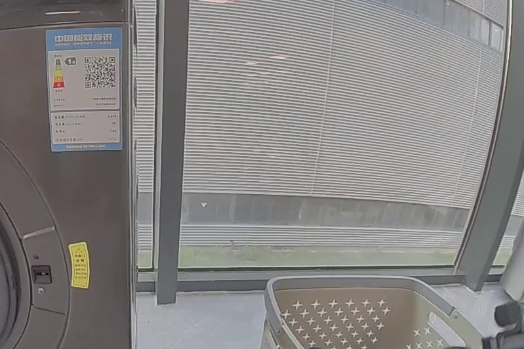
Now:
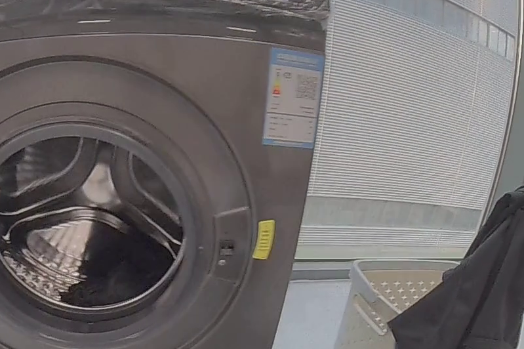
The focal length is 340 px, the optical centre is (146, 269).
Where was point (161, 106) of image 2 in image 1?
out of view
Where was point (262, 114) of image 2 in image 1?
[45, 115]
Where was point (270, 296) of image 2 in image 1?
[106, 327]
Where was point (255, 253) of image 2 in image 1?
[73, 280]
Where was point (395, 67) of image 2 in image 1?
[359, 55]
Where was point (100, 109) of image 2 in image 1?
out of view
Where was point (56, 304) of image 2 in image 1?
out of view
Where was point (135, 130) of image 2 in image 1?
out of view
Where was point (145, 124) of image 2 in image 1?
out of view
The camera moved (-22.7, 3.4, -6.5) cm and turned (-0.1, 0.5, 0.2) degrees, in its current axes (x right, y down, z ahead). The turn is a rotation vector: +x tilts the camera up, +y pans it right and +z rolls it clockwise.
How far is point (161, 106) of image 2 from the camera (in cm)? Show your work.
Same point in image 1: out of view, so can't triangulate
Estimated depth ≈ 36.0 cm
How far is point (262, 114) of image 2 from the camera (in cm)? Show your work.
Same point in image 1: (45, 115)
Lens distortion: too large to triangulate
Estimated depth ≈ 35.4 cm
